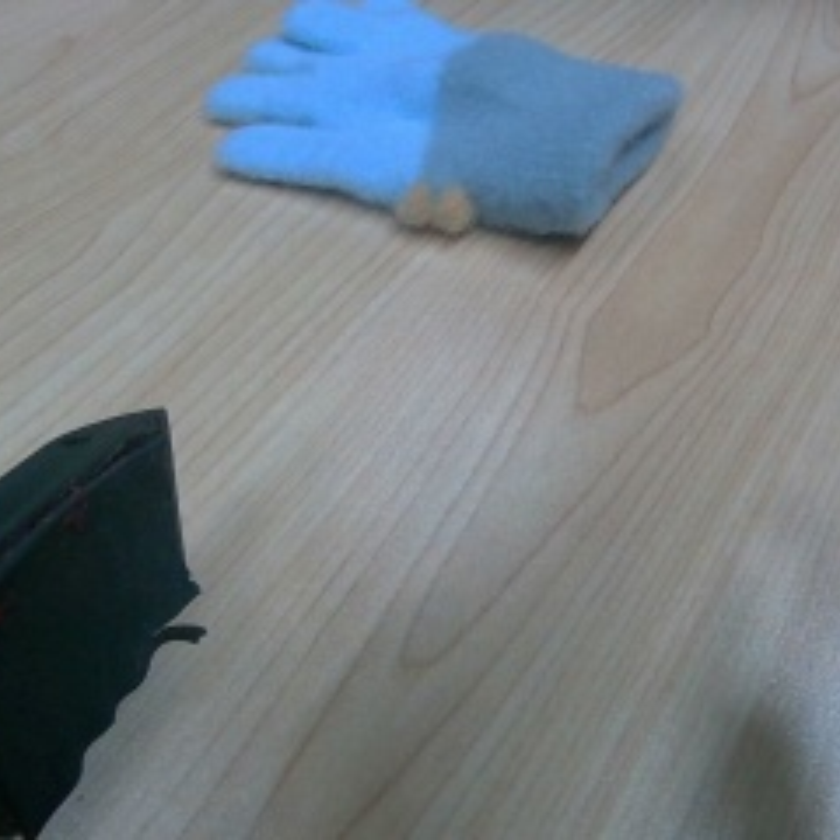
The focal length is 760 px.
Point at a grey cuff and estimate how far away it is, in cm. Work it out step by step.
Location: (551, 117)
Edge pixels: (439, 114), (642, 168)
Apparent size = sqrt((642 - 439)^2 + (168 - 114)^2) = 210 px
True size ≈ 5.2 cm
Depth = focal length * true size / apparent size = 760 * 5.2 / 210 = 18.8 cm
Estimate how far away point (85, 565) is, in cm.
7.2
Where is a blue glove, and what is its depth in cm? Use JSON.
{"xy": [407, 113], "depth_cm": 19.5}
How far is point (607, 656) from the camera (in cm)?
11.8
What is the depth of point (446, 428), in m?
0.147
